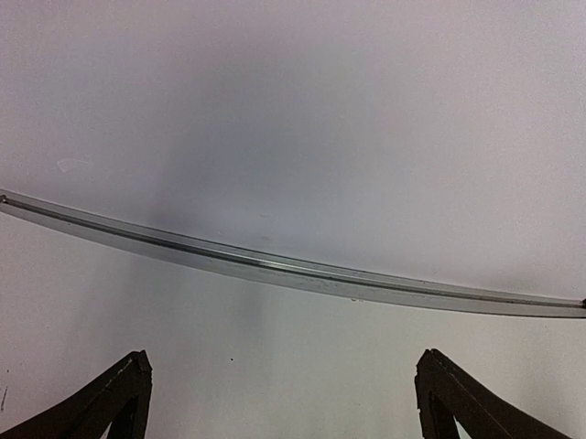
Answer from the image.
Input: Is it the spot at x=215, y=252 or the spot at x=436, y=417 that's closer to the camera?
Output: The spot at x=436, y=417.
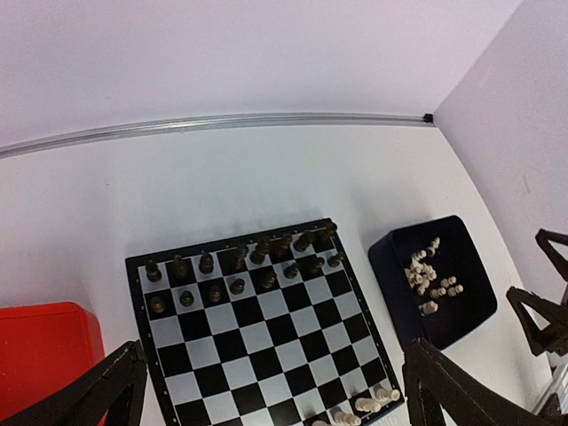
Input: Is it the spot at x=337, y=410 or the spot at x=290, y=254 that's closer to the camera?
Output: The spot at x=337, y=410.
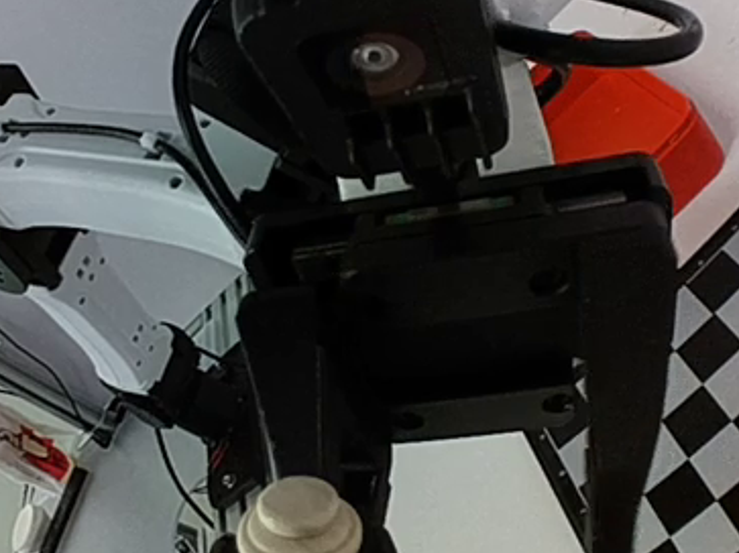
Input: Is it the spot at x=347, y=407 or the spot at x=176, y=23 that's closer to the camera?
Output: The spot at x=347, y=407.
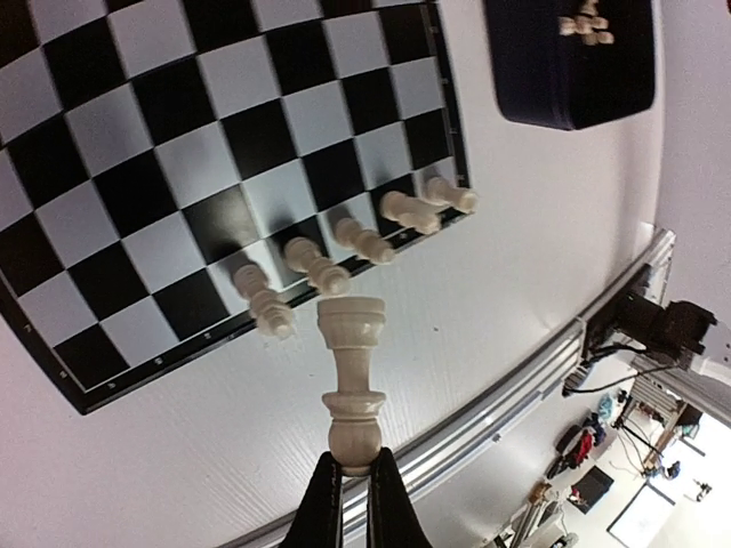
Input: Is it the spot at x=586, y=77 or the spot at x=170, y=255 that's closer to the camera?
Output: The spot at x=170, y=255.
